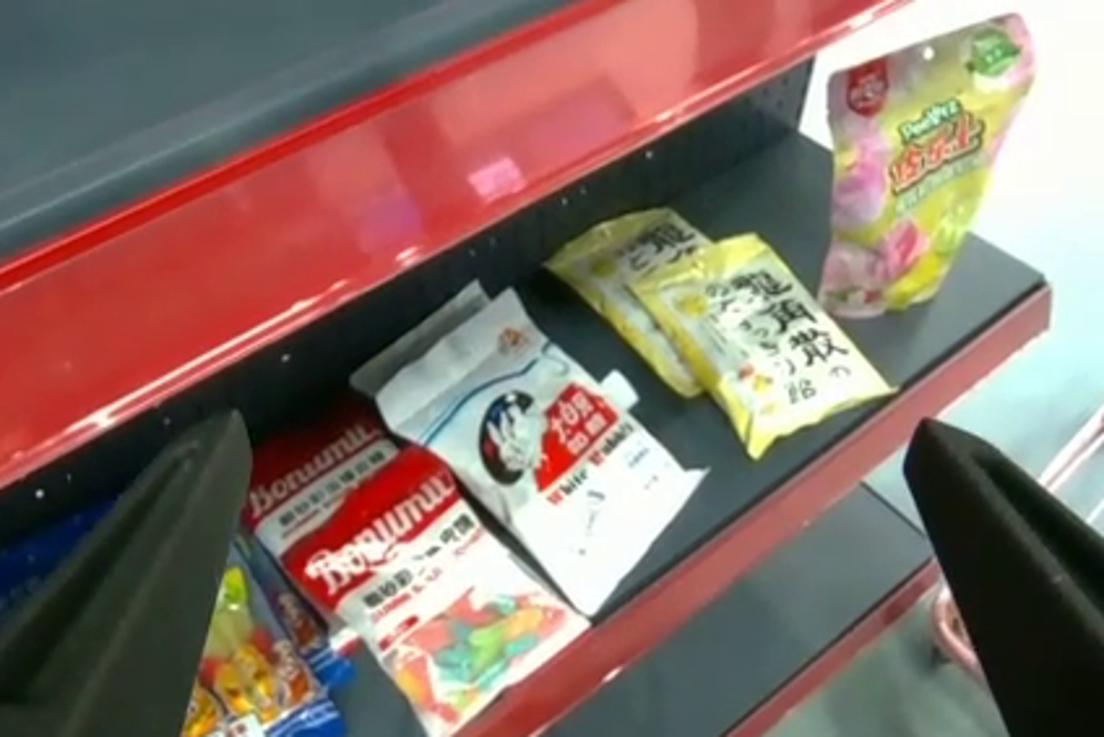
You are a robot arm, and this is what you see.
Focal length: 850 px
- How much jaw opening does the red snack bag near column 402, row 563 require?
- 0.104 m.
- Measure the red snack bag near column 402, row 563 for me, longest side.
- 0.166 m.
